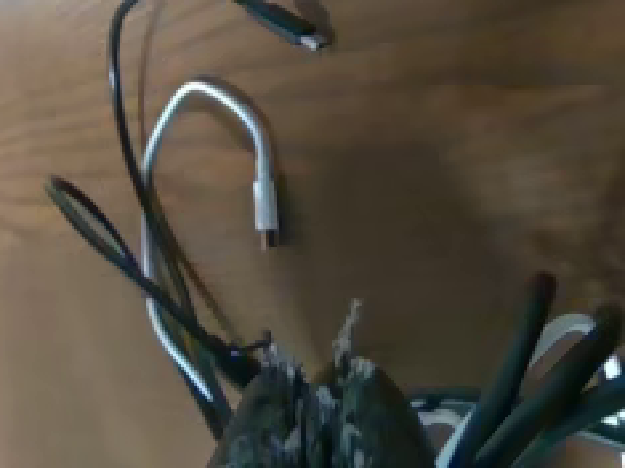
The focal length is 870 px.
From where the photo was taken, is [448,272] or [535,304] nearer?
[535,304]

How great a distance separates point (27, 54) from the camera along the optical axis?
48.9 cm

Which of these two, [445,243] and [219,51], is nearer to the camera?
[445,243]

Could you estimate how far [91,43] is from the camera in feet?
1.379

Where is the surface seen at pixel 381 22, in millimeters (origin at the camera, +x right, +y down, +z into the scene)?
(21, -65, 258)

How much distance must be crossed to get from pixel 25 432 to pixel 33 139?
164mm

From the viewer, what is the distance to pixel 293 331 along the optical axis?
0.979ft

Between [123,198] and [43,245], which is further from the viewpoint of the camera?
[43,245]

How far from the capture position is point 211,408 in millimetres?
333

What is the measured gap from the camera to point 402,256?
255 millimetres

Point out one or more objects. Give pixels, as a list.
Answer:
- thin black cable (136, 259)

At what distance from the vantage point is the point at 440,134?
0.241m

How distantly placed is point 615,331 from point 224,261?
0.166m

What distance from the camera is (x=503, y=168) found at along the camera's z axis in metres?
0.225

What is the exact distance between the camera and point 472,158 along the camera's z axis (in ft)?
0.765

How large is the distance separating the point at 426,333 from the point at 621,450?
2.52 inches

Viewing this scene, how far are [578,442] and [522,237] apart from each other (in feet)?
0.164

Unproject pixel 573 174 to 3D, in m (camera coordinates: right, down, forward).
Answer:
(0.063, -0.015, 0.209)
